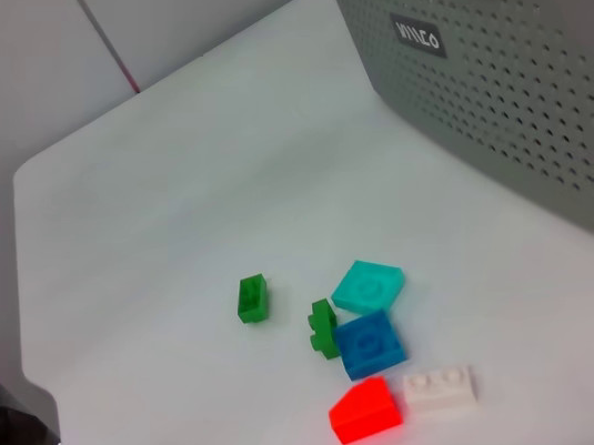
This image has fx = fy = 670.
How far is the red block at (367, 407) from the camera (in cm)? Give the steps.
Real span ~ 3.3 cm
Opposite edges: (330, 421), (394, 398)
Apparent span = sqrt((394 - 330)**2 + (421 - 398)**2) = 68 px
Distance = focal length * real span / apparent span = 670 * 3.3 / 68 = 32.5 cm
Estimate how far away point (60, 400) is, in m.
0.456
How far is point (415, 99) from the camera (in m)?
0.462
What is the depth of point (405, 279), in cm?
39.9
